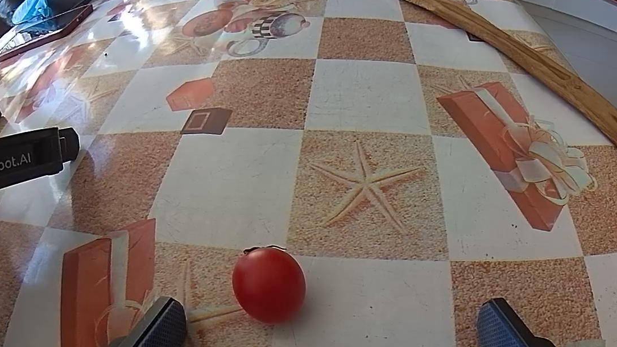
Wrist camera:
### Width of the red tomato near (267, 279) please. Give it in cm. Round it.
2cm

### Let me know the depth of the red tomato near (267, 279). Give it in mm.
101mm

